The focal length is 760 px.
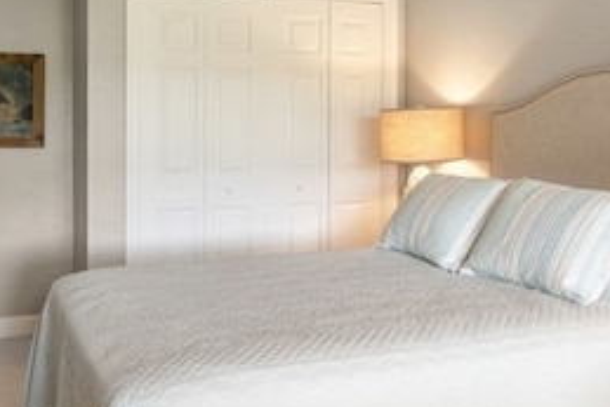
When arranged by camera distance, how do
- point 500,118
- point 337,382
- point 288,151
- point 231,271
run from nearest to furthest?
point 337,382 < point 231,271 < point 500,118 < point 288,151

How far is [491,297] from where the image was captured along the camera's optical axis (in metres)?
2.48

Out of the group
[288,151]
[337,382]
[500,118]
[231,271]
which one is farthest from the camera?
[288,151]

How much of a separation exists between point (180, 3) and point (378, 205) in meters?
1.68

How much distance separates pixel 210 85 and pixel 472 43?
4.67ft

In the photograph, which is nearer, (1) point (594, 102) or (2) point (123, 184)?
(1) point (594, 102)

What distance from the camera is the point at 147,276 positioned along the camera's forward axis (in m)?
2.76

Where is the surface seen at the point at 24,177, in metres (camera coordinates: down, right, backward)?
(-0.16, -1.67, -4.47)

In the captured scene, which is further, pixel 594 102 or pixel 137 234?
pixel 137 234

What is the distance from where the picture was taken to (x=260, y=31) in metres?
4.22

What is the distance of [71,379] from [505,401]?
1185mm

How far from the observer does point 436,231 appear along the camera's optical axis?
3.03 metres

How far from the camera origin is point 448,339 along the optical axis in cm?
207

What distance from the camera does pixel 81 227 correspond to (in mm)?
4210

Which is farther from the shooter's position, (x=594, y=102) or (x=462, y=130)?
(x=462, y=130)

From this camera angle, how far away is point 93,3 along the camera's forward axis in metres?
3.83

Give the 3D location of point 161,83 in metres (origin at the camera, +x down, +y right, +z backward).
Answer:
(-0.65, -0.78, -4.03)

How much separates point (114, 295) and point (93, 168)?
159 cm

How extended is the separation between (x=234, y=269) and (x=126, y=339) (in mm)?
882

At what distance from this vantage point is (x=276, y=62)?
4.29 meters

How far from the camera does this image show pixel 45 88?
4451 millimetres

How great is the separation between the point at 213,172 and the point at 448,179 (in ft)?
4.83

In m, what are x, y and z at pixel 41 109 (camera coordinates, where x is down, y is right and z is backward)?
(-0.57, -1.58, -4.45)
